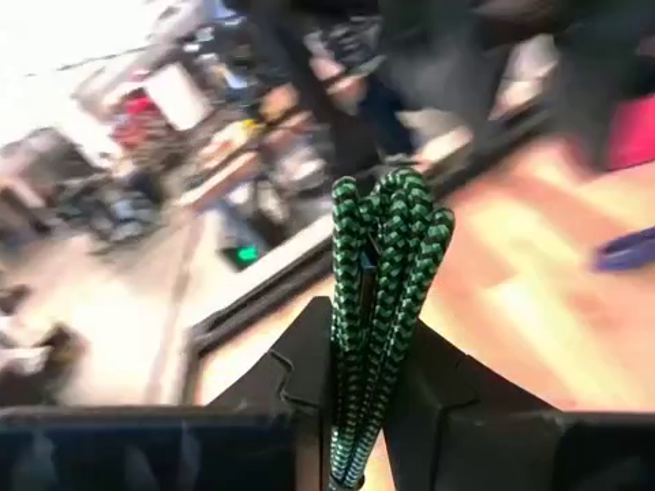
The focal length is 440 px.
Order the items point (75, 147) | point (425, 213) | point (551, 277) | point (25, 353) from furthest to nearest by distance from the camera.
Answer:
1. point (75, 147)
2. point (25, 353)
3. point (551, 277)
4. point (425, 213)

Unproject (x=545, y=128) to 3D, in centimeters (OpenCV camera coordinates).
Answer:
(29.4, -15.8, 60.4)

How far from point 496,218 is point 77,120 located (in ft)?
16.34

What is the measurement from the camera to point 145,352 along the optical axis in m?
3.09

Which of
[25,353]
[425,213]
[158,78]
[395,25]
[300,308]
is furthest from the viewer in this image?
[25,353]

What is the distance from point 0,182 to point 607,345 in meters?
5.37

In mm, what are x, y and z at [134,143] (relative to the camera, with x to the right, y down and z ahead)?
(-2106, -1108, 4755)

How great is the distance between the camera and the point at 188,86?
76.34 inches

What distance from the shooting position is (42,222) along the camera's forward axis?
15.141 ft

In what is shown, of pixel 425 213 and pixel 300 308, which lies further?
pixel 300 308

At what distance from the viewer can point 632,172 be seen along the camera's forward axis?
1.507 feet

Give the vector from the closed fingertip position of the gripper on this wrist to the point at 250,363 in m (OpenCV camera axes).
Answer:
(-0.114, 0.143, 0.497)

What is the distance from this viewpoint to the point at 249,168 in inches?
63.15

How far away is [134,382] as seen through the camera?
111.79 inches

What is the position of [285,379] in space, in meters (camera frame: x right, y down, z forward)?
(-0.006, 0.020, 0.065)

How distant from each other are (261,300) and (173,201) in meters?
4.91

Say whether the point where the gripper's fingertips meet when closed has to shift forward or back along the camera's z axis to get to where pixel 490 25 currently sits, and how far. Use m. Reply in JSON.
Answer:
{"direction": "forward", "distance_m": 0.037}

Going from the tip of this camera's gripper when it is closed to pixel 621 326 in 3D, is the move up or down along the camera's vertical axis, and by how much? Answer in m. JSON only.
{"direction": "down", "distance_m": 0.043}

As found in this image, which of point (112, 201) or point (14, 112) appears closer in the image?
point (14, 112)

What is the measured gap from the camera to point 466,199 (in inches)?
23.53

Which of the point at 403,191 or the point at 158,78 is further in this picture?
the point at 158,78

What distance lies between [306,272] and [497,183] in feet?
0.97

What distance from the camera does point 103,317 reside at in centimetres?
420.8

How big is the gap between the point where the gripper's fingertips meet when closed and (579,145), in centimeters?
11.2

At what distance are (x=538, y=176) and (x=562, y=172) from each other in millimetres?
28

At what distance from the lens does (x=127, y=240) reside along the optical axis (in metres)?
5.19

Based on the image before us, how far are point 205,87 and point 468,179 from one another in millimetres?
1650
